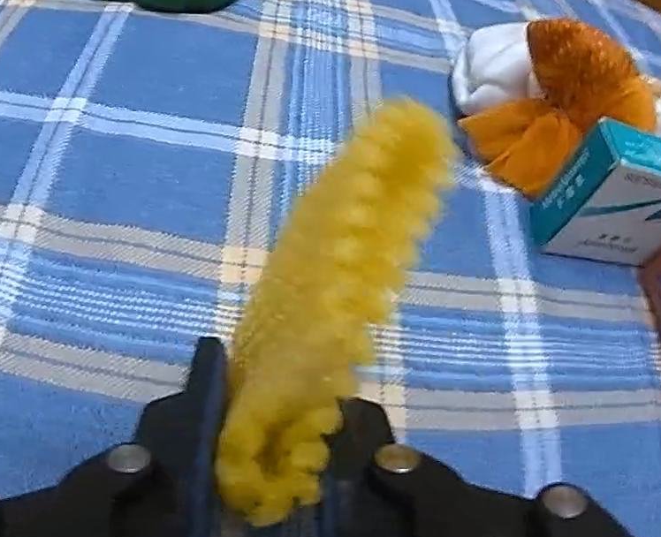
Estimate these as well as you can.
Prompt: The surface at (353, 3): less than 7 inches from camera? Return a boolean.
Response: False

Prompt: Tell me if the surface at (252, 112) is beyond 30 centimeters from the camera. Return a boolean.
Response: False

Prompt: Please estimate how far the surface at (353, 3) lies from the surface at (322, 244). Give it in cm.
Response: 19.8 centimeters.

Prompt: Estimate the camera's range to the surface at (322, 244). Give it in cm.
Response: 8.8 centimeters.

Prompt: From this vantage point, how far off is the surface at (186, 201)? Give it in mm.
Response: 157 millimeters.

